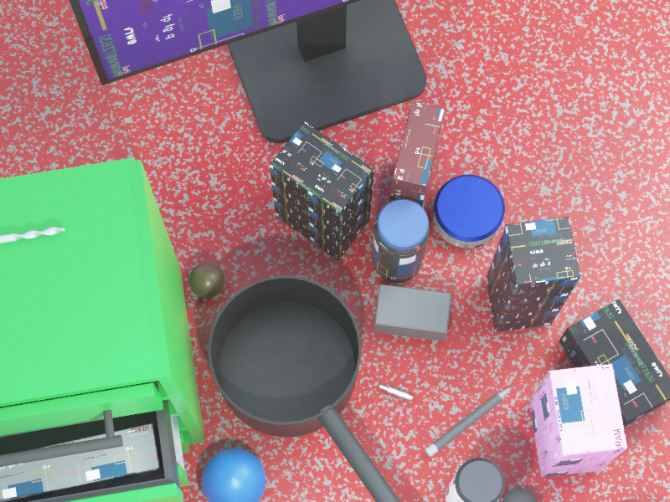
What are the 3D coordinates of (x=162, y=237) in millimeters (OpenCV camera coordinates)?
(-180, -14, 1444)

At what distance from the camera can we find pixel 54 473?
1358 mm

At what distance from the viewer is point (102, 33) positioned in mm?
1461

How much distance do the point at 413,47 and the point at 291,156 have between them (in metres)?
0.31

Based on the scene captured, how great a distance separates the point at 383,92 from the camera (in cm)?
171.8

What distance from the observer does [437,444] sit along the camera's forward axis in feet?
5.20

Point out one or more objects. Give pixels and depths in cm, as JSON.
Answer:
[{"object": "marker", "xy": [466, 422], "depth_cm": 159.2}, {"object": "ball", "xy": [207, 280], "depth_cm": 161.1}]

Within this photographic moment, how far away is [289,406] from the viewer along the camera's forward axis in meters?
1.60

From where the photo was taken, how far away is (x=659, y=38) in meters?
1.75

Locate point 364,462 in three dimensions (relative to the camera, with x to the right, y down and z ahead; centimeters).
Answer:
(3.2, 22.7, 148.2)

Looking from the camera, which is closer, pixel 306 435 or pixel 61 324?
pixel 61 324

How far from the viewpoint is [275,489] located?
1580 mm

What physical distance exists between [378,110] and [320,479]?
46.3cm

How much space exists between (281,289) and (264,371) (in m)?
0.10

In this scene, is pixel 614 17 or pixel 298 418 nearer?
pixel 298 418

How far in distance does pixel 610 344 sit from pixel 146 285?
0.57m

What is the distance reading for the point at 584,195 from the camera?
1688 mm
